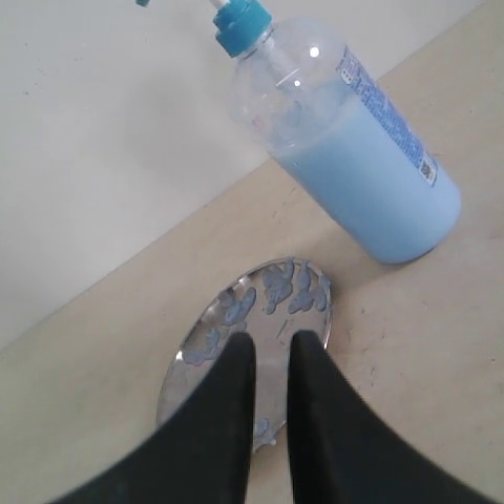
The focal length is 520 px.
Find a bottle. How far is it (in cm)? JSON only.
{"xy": [371, 177], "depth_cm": 35.0}
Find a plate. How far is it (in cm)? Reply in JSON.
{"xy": [273, 313], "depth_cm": 47.6}
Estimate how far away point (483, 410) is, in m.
0.280
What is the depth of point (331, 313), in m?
0.405
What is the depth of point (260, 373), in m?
0.434
